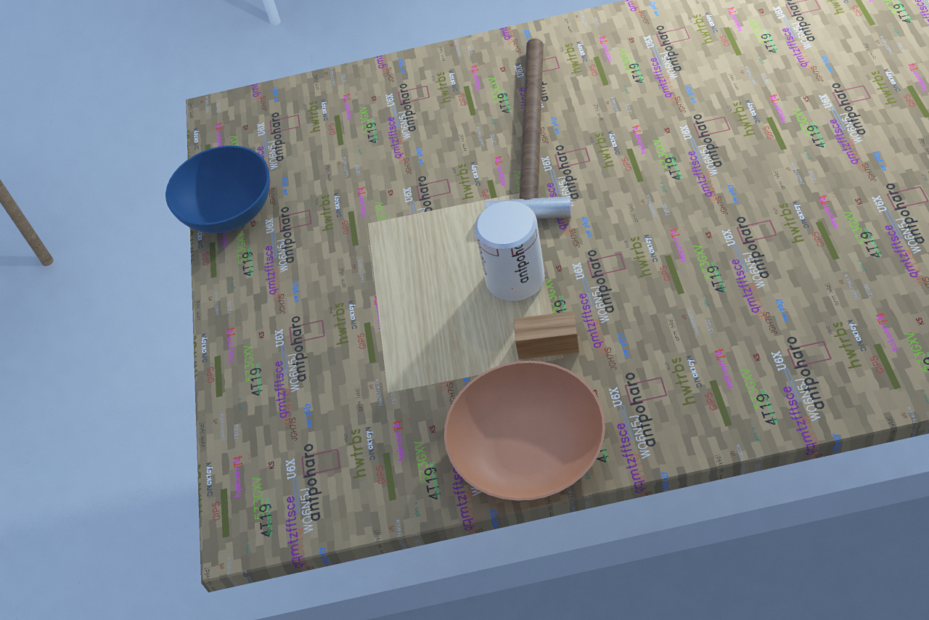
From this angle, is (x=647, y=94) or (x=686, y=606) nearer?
(x=686, y=606)

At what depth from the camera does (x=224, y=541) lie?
1.321m

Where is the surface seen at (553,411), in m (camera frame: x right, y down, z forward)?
(0.101, 0.116, 1.353)

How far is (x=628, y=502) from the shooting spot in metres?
2.204

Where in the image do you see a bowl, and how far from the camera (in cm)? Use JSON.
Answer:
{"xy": [219, 189], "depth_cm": 164.6}

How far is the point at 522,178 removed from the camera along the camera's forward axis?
5.088 feet

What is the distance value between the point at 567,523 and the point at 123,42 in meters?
1.907

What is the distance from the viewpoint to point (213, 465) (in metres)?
1.384

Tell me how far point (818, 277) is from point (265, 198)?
28.13 inches

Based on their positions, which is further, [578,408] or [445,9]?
[445,9]

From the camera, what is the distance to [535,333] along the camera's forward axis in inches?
54.39

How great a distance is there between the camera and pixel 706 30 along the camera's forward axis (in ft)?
5.593

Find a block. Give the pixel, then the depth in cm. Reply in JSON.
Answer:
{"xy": [546, 335], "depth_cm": 137.8}

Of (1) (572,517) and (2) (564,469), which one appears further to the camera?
(1) (572,517)

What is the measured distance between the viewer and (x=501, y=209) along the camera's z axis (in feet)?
4.620

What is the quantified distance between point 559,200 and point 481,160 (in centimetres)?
15.3

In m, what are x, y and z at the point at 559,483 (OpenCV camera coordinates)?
(0.103, 0.188, 1.285)

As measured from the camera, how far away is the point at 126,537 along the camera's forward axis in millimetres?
2314

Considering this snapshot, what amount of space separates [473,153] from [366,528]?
0.568 m
